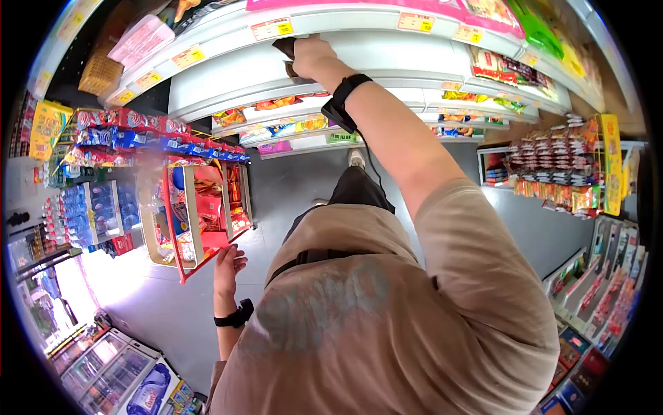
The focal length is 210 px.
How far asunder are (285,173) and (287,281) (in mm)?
1117

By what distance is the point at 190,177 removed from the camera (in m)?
0.640

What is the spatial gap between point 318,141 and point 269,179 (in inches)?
16.62

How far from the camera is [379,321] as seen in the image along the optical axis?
0.170 metres

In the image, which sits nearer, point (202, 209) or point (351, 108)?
point (351, 108)

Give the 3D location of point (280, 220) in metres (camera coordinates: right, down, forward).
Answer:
(-0.334, 0.155, 1.414)

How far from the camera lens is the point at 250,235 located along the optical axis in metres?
1.403

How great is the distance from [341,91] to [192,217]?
66.8 centimetres

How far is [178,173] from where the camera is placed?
24.49 inches

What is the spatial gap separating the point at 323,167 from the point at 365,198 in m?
0.855

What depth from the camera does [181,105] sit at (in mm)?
400

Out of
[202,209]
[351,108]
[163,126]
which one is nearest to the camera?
[351,108]

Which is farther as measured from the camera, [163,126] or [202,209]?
[202,209]

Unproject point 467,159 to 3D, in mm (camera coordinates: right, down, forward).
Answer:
(1145, -313, 1469)

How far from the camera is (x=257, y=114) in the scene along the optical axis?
2.132 ft

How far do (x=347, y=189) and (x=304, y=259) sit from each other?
333 millimetres

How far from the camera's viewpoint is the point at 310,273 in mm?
298

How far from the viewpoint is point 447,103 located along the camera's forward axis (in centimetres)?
62.1

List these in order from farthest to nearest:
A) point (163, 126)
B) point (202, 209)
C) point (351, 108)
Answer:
point (202, 209) → point (163, 126) → point (351, 108)

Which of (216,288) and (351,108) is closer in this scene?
(351,108)

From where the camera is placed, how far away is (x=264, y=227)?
1.398 meters

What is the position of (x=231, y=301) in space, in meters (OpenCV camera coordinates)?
(-0.230, 0.244, 0.419)

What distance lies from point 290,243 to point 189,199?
0.477 m
